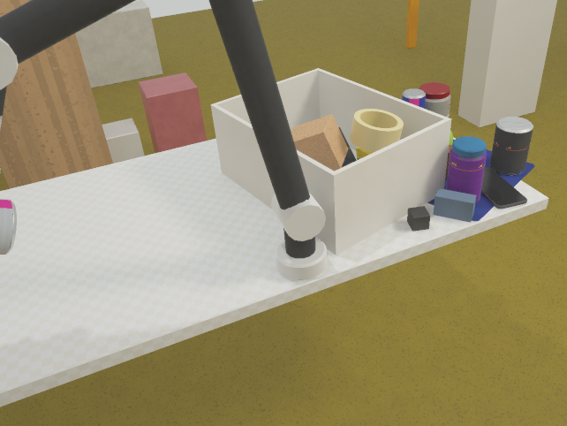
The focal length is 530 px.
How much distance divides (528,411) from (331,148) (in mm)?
980

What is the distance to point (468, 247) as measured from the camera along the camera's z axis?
2013mm

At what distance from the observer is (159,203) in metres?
1.16

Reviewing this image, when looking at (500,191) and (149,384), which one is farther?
(149,384)

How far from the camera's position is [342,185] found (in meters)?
0.90

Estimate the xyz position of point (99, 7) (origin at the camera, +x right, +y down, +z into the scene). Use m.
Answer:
(-0.215, -0.240, 0.627)

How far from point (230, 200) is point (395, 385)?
2.590 feet

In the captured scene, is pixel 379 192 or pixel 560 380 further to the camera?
pixel 560 380

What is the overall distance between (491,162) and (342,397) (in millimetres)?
791

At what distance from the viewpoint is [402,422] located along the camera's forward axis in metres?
1.45

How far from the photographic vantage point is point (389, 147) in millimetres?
935

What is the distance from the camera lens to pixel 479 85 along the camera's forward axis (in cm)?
269.4

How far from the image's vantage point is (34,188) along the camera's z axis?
124.7 cm

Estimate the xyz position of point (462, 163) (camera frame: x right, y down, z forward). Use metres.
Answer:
(0.342, -0.095, 1.005)

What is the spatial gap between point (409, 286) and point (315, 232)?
108.5 cm

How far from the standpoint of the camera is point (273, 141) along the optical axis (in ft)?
2.54

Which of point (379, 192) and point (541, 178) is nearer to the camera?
point (379, 192)

